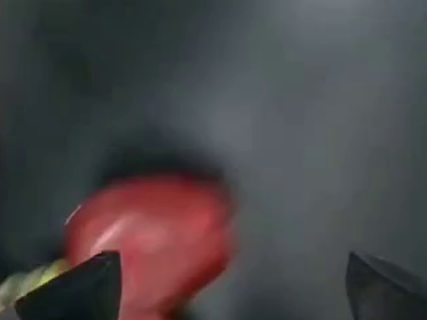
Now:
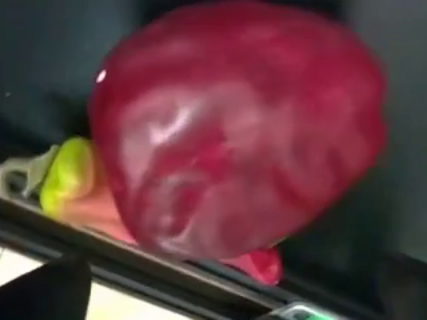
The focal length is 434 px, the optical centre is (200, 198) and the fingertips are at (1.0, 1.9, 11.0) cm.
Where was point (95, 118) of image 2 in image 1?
[69, 242]
